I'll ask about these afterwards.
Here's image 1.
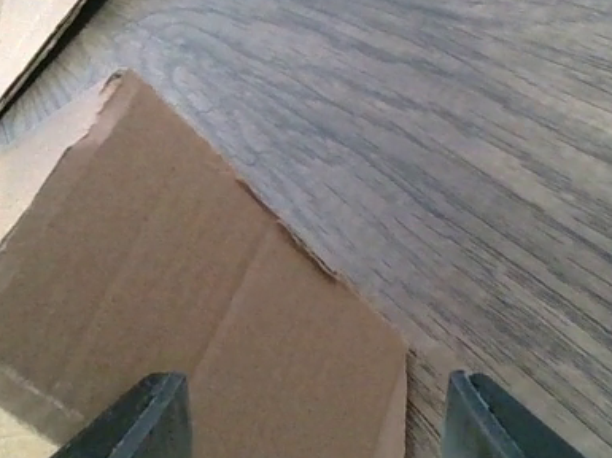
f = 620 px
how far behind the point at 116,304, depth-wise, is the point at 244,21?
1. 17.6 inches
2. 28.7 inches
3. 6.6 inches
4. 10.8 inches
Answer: 3
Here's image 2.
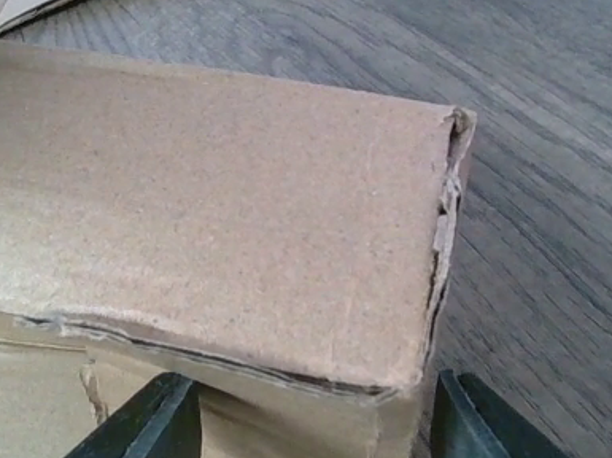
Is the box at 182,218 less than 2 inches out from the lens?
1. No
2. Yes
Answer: 1
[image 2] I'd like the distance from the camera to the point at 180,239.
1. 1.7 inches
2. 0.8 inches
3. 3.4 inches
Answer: 3
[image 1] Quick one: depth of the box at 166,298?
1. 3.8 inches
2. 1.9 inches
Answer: 1
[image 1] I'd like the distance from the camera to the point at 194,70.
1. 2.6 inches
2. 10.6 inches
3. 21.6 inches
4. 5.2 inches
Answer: 2
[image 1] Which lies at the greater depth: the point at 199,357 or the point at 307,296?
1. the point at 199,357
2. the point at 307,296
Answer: 2
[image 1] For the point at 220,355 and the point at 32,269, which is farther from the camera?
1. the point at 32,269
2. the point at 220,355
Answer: 2
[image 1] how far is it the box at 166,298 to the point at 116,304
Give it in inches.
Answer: 0.4 inches
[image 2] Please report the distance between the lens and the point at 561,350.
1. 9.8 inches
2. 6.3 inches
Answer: 2
